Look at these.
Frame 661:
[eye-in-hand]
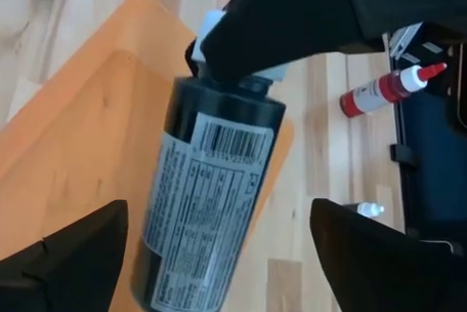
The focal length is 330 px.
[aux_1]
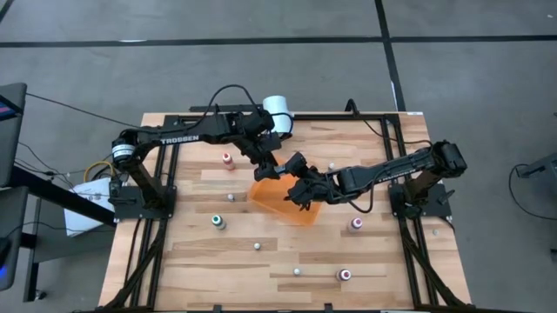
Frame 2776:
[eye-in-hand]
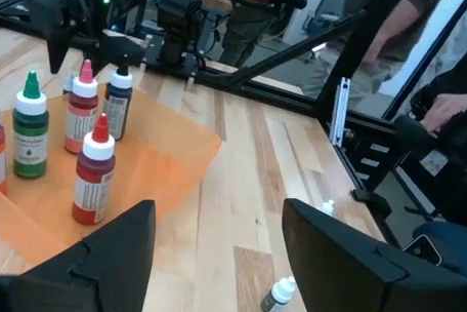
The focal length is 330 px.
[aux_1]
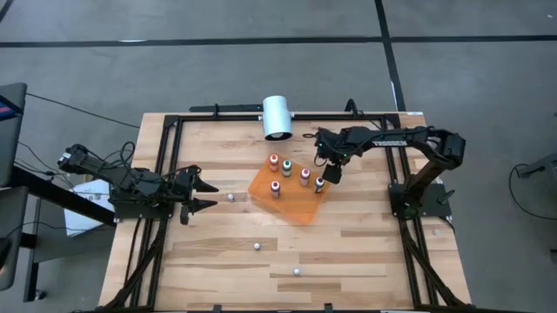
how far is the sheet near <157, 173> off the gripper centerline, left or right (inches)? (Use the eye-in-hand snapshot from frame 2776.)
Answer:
left by 2.3
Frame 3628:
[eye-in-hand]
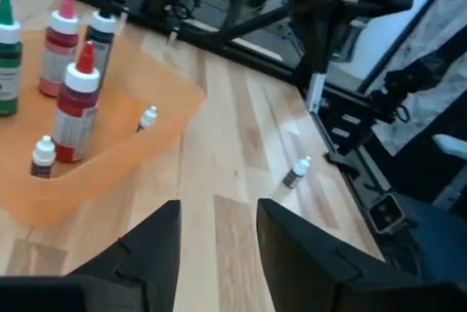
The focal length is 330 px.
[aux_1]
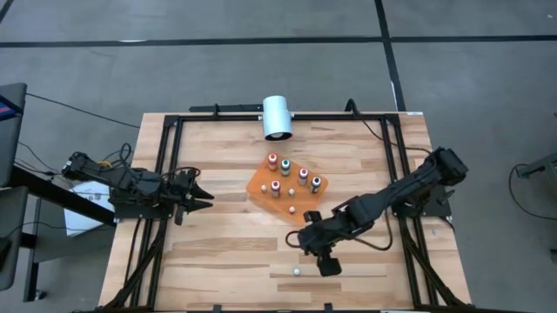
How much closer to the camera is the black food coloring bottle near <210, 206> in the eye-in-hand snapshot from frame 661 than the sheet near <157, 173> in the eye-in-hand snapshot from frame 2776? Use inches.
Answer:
13.9
